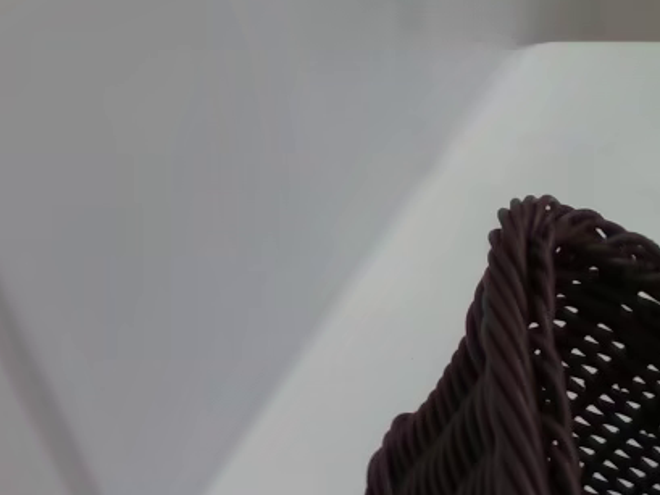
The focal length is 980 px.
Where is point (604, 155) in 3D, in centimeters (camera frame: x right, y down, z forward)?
(24.7, -8.3, 89.6)

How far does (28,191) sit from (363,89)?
0.358 m

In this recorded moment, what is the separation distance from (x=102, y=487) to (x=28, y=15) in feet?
0.863

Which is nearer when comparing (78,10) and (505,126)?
(78,10)

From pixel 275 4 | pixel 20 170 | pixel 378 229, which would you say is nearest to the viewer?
pixel 20 170

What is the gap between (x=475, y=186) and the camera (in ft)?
2.955

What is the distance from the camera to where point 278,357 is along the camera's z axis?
713 millimetres

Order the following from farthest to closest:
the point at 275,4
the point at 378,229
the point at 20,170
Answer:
the point at 378,229
the point at 275,4
the point at 20,170

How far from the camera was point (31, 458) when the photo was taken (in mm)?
494

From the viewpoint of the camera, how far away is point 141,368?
22.18 inches

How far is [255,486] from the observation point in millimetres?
662

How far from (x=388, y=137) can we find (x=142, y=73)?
32.9 centimetres

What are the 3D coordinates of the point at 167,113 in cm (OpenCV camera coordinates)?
(-9.2, -7.6, 55.0)

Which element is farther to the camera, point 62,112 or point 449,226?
point 449,226

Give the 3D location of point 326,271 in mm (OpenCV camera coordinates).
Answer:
(-2, 19, 760)

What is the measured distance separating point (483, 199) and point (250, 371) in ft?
1.008

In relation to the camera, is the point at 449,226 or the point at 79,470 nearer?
the point at 79,470

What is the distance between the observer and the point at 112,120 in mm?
510

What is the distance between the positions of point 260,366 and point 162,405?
11.6cm

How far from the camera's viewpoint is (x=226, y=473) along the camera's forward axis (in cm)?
67.0

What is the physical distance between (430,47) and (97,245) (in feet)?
1.466

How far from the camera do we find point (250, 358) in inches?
26.55

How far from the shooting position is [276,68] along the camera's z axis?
0.643 meters
